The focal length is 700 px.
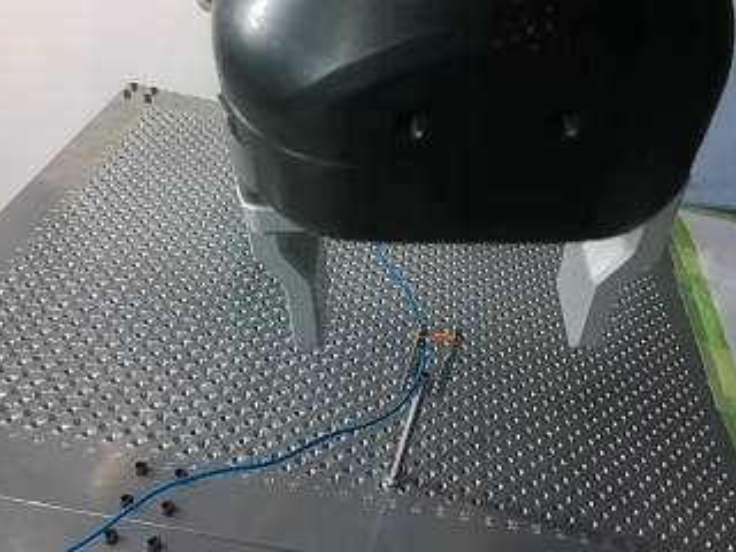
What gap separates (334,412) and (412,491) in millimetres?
102

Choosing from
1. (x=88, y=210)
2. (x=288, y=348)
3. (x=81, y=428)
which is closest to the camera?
(x=81, y=428)

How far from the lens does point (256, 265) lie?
779mm

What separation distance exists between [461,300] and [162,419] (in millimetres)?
355

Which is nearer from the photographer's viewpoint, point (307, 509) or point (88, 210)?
point (307, 509)

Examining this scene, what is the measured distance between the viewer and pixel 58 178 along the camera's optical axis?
0.846m

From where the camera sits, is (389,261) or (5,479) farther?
(389,261)

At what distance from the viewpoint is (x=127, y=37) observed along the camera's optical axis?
1.504 metres

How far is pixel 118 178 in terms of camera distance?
86.9 cm

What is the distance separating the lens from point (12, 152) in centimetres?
170.7

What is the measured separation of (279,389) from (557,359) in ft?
0.981

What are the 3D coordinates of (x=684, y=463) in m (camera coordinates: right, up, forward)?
(0.297, -0.176, 0.644)

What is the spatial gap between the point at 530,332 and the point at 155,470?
41.7 cm

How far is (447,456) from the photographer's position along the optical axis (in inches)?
23.79

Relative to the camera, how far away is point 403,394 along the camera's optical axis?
657 millimetres

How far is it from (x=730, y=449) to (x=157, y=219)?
65.6 centimetres

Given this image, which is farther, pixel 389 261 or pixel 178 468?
pixel 389 261

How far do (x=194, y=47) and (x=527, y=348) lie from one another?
3.572 feet

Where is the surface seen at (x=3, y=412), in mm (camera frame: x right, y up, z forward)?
(-290, -109, 566)

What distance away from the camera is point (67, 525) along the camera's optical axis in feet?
1.638

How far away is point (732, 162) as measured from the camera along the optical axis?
46.21 inches

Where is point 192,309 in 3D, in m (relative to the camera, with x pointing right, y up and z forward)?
(-0.175, -0.033, 0.702)

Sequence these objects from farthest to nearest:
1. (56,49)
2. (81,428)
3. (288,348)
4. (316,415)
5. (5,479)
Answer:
(56,49), (288,348), (316,415), (81,428), (5,479)
